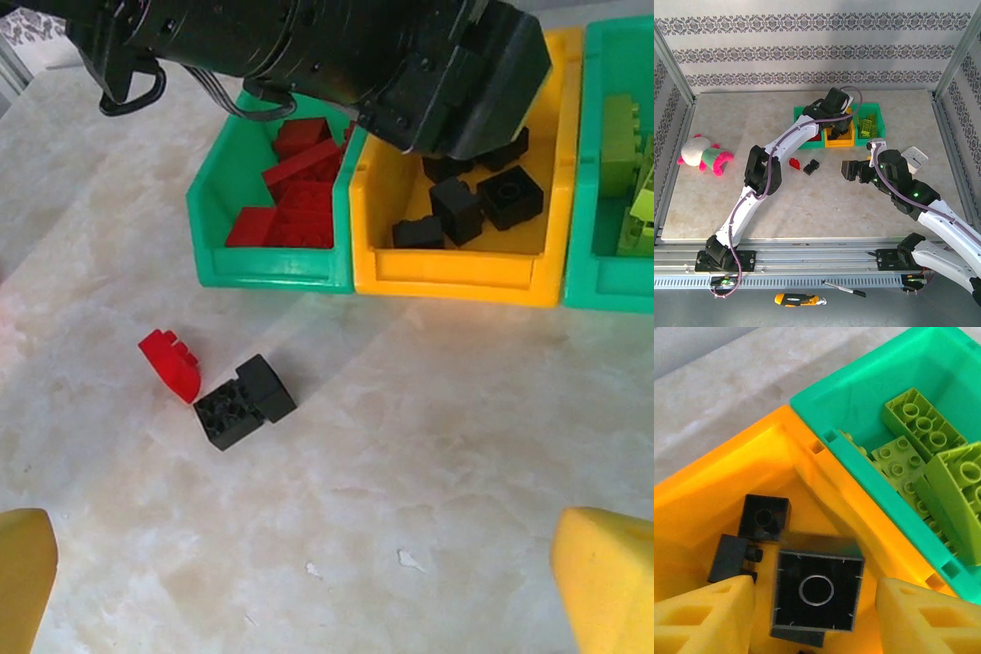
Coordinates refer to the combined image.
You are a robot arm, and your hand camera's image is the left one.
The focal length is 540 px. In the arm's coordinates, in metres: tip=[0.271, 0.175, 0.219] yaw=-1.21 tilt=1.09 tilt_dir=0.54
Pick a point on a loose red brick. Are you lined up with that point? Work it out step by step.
Loose red brick: at (170, 364)
Spot straight below the gripper: (444, 639)
Gap right in the picture ≈ -0.153 m
Gap up in the picture ≈ 0.164 m
Picture right, in the arm's axes = (cos(yaw), sin(yaw)) = (cos(-1.21), sin(-1.21)) = (0.353, -0.936)
Picture up, in the arm's axes = (-sin(yaw), cos(yaw)) = (0.936, 0.353)
Move = gap right × picture right + gap up × picture up = -0.153 × (0.353, -0.936) + 0.164 × (0.936, 0.353) = (0.099, 0.201) m
Target = tip + move = (0.271, 0.175) + (0.099, 0.201) = (0.370, 0.376) m
Length of the move = √(0.099² + 0.201²) = 0.224 m
Lined up (within 0.02 m)? 0.224 ≥ 0.02, so no
